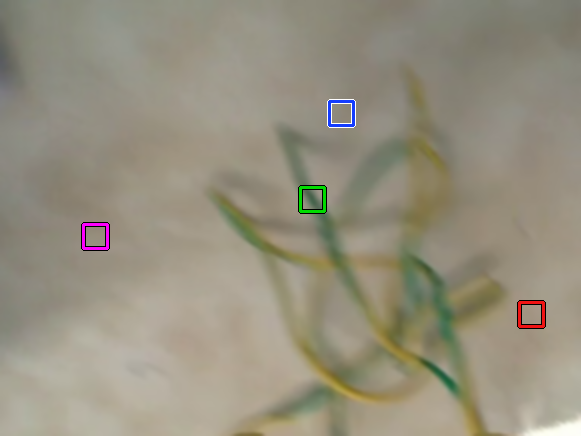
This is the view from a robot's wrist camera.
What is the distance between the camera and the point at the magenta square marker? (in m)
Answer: Somewhere near 0.242 m.
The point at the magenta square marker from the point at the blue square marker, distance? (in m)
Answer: Roughly 0.111 m in a straight line.
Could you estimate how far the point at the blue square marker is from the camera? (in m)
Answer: Roughly 0.192 m from the viewpoint.
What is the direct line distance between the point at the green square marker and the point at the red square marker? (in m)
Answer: The distance is about 0.079 m.
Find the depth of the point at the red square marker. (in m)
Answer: I'd estimate 0.175 m.
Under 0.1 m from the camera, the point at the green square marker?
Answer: No.
